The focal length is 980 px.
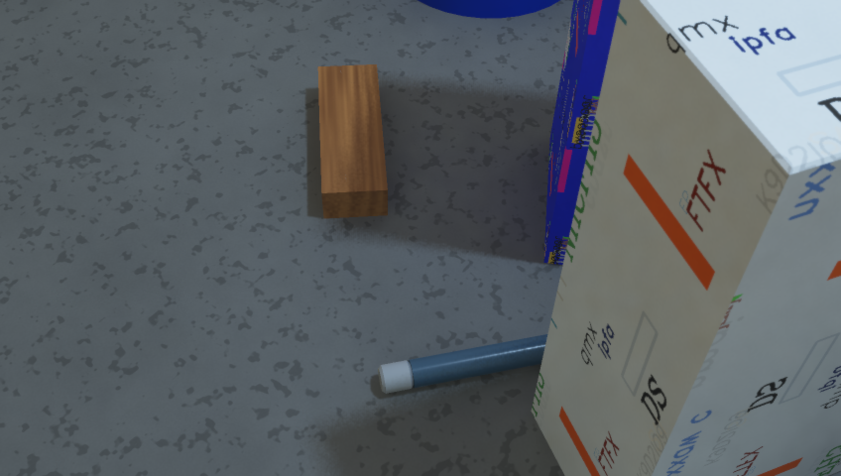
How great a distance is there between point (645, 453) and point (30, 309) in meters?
0.23

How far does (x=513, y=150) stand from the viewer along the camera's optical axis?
0.42m

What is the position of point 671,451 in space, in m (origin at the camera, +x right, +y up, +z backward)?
(0.065, -0.055, -0.252)

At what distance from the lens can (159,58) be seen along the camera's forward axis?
1.503ft

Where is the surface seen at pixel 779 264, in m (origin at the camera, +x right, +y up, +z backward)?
(0.071, -0.005, -0.194)

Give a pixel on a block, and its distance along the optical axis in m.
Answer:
(351, 142), 0.404 m

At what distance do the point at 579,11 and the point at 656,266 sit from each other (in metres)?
0.14

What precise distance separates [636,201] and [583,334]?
0.208 ft

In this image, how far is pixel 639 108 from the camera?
0.695ft

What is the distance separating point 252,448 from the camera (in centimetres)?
33.2

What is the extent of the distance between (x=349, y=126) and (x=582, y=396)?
170 millimetres

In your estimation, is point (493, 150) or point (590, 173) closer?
point (590, 173)

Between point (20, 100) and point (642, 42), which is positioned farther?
point (20, 100)

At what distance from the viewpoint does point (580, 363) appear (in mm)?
286

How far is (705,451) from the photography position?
0.26 m

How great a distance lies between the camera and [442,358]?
345 mm

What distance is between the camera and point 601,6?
28.8cm

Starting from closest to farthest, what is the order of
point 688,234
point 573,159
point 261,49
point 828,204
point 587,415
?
point 828,204
point 688,234
point 587,415
point 573,159
point 261,49
